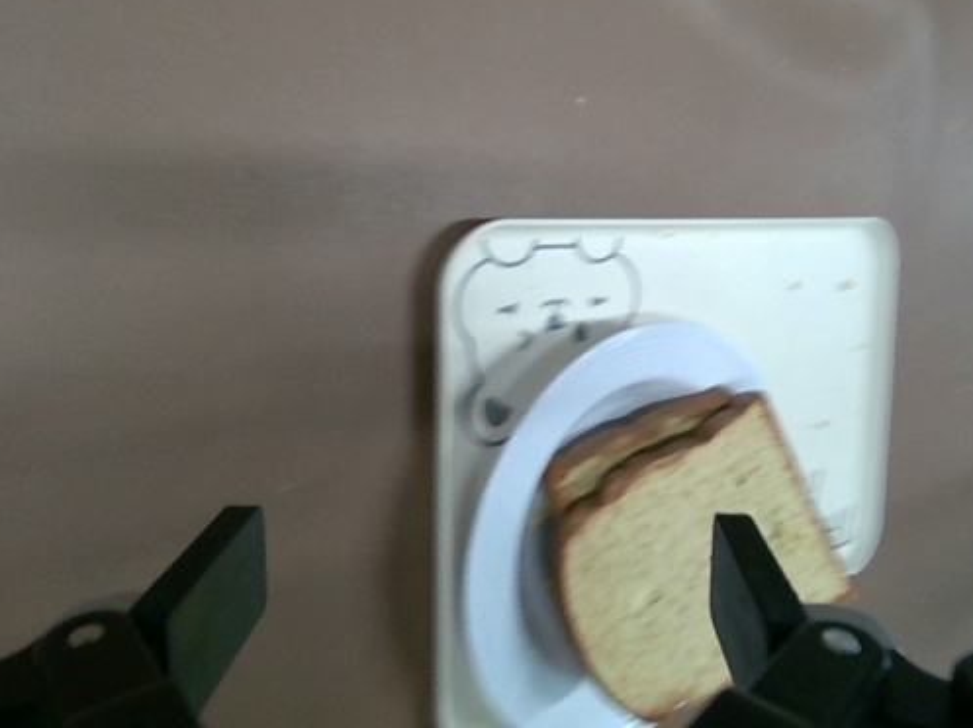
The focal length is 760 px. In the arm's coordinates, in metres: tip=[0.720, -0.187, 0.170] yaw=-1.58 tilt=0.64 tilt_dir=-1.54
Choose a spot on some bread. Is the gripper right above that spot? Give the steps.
Bread: pixel (578, 468)
Going straight down, the gripper lands at: (256, 403)
Gap right in the image: about 0.140 m
Gap up in the image: about -0.048 m
Image right, in the arm's axes = (cos(yaw), sin(yaw)) = (cos(-1.58), sin(-1.58)) = (-0.009, -1.000)
Image up, in the arm's axes = (-sin(yaw), cos(yaw)) = (1.000, -0.009)
Move = gap right * image right + gap up * image up = 0.140 * (-0.009, -1.000) + (-0.048) * (1.000, -0.009) = (-0.049, -0.140) m
New position = tip + move = (0.720, -0.187) + (-0.049, -0.140) = (0.671, -0.327) m
Length of the move = sqrt((-0.049)^2 + (-0.140)^2) = 0.148 m
Lined up (within 0.02 m)? 0.148 >= 0.02, so no
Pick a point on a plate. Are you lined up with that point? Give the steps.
Plate: pixel (535, 683)
Going straight down, the gripper lands at: (256, 403)
Gap right in the image: about 0.114 m
Gap up in the image: about -0.148 m
Image right, in the arm's axes = (cos(yaw), sin(yaw)) = (cos(-1.58), sin(-1.58)) = (-0.009, -1.000)
Image up, in the arm's axes = (-sin(yaw), cos(yaw)) = (1.000, -0.009)
Move = gap right * image right + gap up * image up = 0.114 * (-0.009, -1.000) + (-0.148) * (1.000, -0.009) = (-0.149, -0.113) m
New position = tip + move = (0.720, -0.187) + (-0.149, -0.113) = (0.571, -0.300) m
Length of the move = sqrt((-0.149)^2 + (-0.113)^2) = 0.187 m
Lined up (within 0.02 m)? 0.187 >= 0.02, so no
